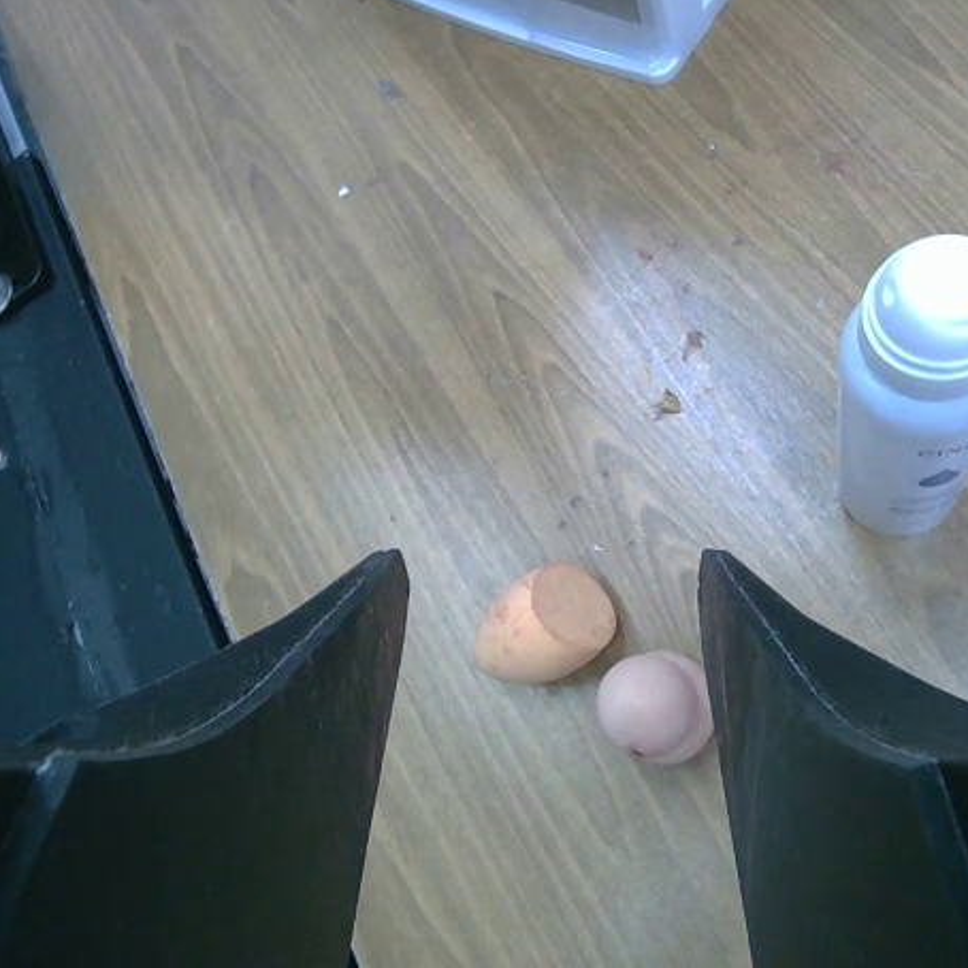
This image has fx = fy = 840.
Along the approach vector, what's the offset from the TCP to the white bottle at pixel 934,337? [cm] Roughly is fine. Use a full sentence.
Depth-wise, along the approach, the white bottle at pixel 934,337 lies in front of the fingers by 5 cm.
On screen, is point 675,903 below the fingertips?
Yes.
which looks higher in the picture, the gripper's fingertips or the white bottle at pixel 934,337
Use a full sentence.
In the picture, the white bottle at pixel 934,337 appears higher than the gripper's fingertips.
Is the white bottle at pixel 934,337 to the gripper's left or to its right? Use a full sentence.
With the gripper as reference, the white bottle at pixel 934,337 sits to the right.
